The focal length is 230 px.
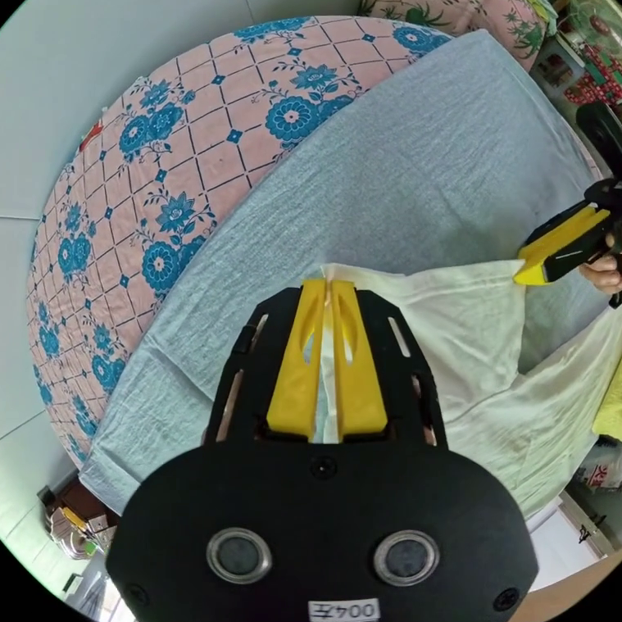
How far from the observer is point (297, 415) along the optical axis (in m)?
0.066

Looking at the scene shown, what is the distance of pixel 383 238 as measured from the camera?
20.5 centimetres

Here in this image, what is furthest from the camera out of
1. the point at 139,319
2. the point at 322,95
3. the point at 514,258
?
the point at 139,319

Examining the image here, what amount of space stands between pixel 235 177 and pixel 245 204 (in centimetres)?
3.4

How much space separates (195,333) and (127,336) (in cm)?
11.9

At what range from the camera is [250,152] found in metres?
0.196

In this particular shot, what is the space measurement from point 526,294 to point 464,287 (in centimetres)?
9.8

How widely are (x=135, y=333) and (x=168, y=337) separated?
0.062 meters

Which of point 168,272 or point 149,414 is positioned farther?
point 149,414

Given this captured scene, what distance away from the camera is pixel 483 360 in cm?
21.0

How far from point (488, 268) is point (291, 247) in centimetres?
19.8

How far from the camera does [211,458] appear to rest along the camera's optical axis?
5.1 cm

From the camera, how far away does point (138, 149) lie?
0.643ft

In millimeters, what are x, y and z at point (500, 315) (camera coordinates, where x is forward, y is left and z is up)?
(200, -204, -10)

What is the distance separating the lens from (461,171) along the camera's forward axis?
0.182 m

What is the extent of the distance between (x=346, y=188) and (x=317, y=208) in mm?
34

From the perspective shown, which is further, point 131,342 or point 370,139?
point 131,342

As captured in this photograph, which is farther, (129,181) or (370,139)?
(129,181)

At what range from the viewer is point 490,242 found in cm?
19.8

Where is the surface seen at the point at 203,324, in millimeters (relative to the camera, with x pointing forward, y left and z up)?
(234, 115, -16)

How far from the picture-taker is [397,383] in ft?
0.237

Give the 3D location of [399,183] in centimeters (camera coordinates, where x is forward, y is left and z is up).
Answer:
(19.1, -8.6, 12.2)

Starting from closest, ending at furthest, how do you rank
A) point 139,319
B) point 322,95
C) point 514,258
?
point 322,95
point 514,258
point 139,319
